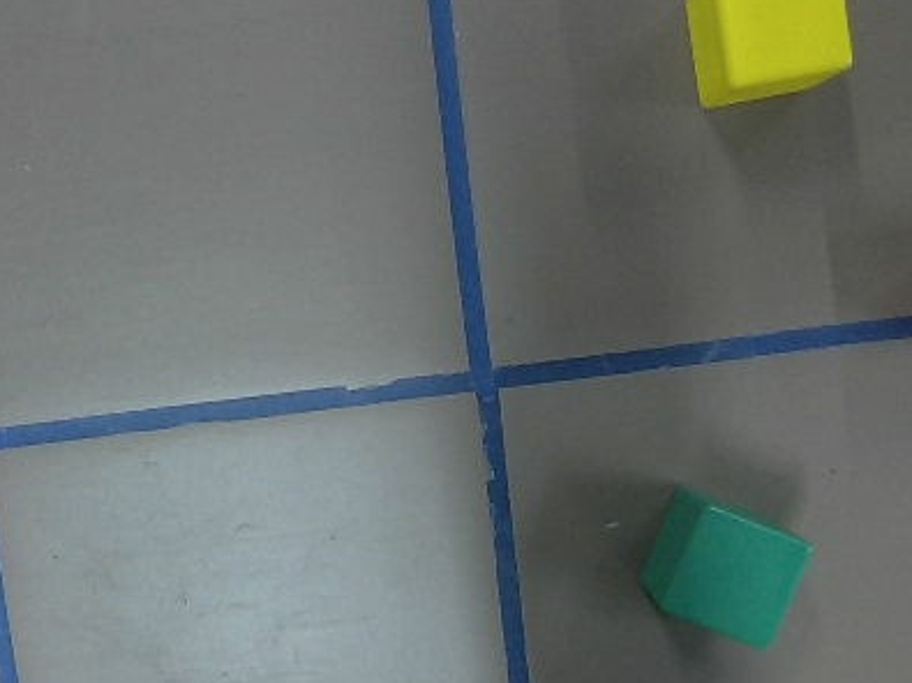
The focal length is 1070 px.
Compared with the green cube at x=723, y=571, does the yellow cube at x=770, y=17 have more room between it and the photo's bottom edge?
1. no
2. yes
2
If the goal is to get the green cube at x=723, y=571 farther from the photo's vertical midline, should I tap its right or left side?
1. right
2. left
2
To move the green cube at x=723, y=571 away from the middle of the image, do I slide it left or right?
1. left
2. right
2
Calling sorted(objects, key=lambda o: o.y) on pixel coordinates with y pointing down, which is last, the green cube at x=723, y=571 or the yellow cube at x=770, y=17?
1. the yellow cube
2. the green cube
2
